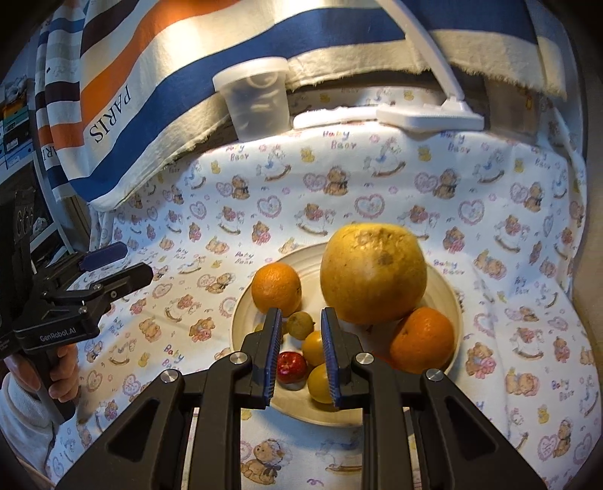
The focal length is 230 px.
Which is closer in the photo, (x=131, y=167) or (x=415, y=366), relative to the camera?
(x=415, y=366)

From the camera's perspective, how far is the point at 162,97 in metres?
0.21

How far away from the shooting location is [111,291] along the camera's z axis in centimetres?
11.7

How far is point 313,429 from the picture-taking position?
0.13 meters

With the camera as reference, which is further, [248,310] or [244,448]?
[248,310]

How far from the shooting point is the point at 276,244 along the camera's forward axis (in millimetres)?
319

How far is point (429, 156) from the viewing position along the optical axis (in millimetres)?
205

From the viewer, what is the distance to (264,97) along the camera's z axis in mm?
235

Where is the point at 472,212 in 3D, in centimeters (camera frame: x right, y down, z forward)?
(20.5, -5.1, 22.0)

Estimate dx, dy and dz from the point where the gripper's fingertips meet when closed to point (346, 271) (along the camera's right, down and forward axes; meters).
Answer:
(0.028, -0.025, 0.020)

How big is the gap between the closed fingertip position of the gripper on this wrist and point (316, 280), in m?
0.12

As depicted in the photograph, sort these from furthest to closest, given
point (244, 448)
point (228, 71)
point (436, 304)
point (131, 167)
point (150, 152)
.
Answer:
point (131, 167) > point (150, 152) > point (228, 71) > point (436, 304) > point (244, 448)

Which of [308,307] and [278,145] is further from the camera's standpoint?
[278,145]

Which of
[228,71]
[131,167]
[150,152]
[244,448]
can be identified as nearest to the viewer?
[244,448]

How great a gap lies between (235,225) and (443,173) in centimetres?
29.1

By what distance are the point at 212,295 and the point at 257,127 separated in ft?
0.71

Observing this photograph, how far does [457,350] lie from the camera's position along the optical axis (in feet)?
0.41

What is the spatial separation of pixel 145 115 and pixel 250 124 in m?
0.17

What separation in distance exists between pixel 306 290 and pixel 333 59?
287 millimetres

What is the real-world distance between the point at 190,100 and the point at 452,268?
39.0cm

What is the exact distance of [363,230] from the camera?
0.15 meters

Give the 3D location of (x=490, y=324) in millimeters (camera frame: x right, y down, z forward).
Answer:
(177, 66, 155)

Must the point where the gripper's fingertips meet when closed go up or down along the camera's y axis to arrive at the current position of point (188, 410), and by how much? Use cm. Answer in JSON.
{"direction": "down", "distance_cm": 2.1}

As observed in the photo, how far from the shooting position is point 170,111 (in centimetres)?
22.6

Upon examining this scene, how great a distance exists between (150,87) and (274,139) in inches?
8.06

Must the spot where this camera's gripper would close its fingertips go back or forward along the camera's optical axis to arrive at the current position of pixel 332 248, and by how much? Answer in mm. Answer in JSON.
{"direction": "forward", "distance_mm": 37}

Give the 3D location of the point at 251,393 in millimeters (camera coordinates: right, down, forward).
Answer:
(-17, 47, 67)
